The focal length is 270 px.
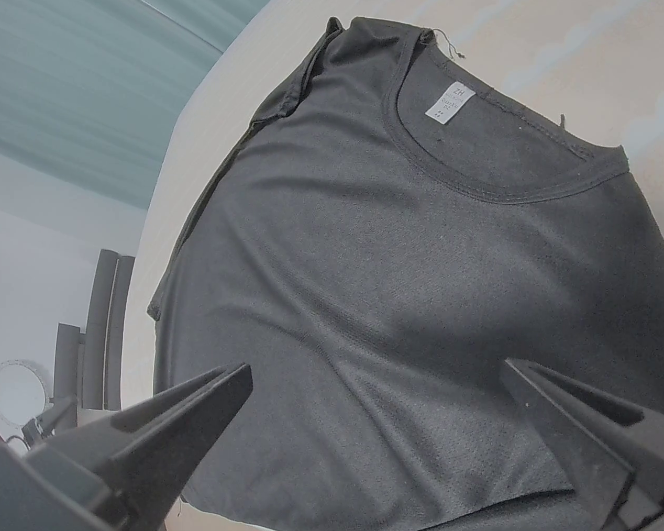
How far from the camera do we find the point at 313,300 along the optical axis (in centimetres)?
19.2

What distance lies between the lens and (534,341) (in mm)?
95

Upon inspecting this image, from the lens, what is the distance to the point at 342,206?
0.193m

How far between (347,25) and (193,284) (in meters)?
0.403

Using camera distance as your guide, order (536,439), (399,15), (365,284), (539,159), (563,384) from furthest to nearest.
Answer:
(399,15), (365,284), (539,159), (536,439), (563,384)

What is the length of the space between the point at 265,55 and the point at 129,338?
2.695ft

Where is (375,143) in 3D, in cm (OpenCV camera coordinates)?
(3.0, -8.9, 18.4)

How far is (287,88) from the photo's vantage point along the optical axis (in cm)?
27.6

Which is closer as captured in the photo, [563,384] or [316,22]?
[563,384]

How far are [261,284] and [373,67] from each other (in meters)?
0.220

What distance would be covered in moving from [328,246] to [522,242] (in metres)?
0.126

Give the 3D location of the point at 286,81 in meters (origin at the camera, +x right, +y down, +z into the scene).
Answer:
(-0.061, -0.215, 0.280)

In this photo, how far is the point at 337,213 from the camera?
0.195 meters

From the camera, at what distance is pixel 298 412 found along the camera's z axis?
18.1 cm

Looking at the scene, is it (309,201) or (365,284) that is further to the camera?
(309,201)

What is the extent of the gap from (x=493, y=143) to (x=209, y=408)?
174 millimetres

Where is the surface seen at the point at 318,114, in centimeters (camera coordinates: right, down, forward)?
(-1.6, -14.8, 24.3)

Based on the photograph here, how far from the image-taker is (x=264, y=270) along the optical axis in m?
0.243

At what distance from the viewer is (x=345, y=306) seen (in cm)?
17.2

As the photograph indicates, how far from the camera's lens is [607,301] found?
0.251 feet

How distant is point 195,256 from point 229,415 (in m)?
0.347

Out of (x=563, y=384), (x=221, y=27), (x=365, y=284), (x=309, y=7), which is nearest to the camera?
(x=563, y=384)

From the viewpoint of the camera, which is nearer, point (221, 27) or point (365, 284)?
point (365, 284)
